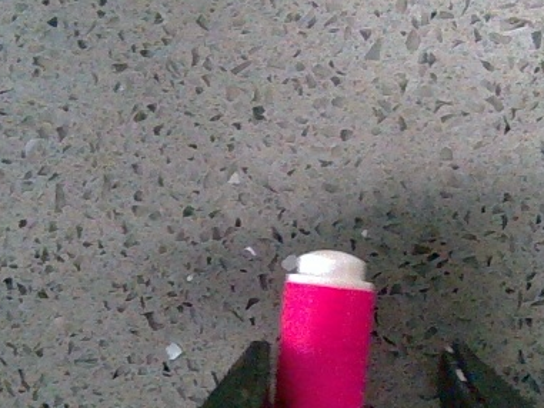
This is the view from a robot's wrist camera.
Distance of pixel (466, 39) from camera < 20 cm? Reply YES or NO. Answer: YES
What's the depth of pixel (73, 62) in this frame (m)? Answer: ~0.120 m
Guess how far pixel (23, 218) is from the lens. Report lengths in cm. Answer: ~11.7 cm
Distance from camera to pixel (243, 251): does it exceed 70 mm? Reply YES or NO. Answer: YES
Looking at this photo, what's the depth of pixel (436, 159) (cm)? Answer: ~10.5 cm
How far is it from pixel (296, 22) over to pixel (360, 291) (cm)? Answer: ~5.6 cm
